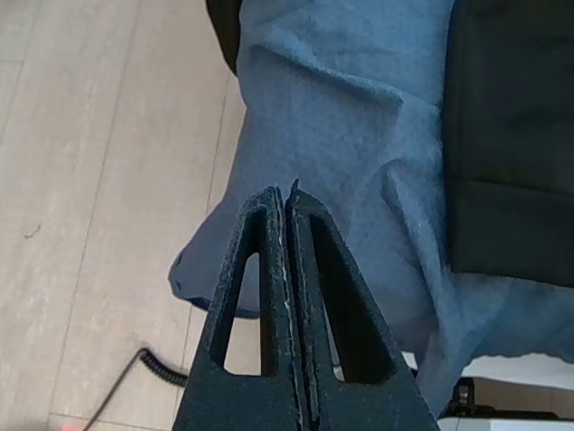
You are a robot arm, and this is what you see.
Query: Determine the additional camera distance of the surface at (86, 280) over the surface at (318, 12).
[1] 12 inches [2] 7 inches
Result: [1] 12 inches
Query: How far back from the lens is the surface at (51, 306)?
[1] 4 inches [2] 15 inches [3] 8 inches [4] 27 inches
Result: [4] 27 inches
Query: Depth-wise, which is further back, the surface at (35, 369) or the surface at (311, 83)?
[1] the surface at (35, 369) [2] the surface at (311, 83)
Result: [1] the surface at (35, 369)
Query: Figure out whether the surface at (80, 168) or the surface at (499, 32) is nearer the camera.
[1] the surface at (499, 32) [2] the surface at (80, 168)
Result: [1] the surface at (499, 32)
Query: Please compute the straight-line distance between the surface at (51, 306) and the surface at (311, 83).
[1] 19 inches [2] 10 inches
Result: [1] 19 inches
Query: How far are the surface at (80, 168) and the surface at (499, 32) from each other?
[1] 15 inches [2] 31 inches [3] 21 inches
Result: [3] 21 inches
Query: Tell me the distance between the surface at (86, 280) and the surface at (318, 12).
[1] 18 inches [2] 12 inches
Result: [1] 18 inches
